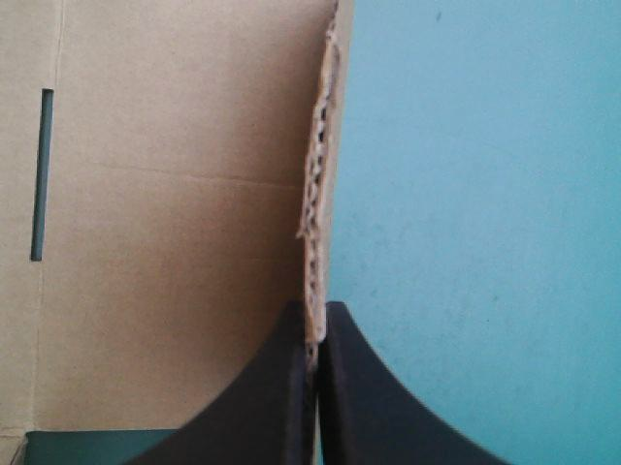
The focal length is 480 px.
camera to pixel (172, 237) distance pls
Approx. 17.8 centimeters.

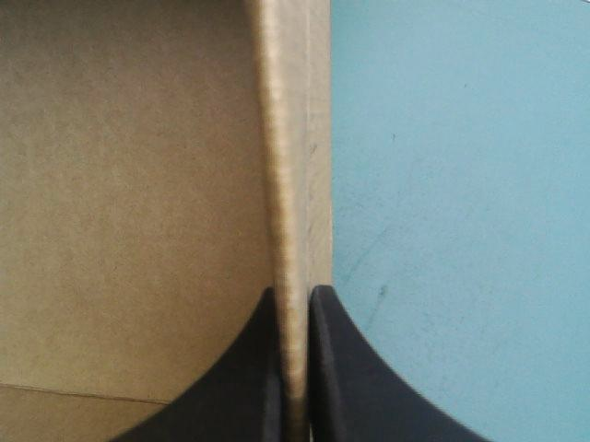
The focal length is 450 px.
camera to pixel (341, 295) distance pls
Approx. 39.2 centimeters.

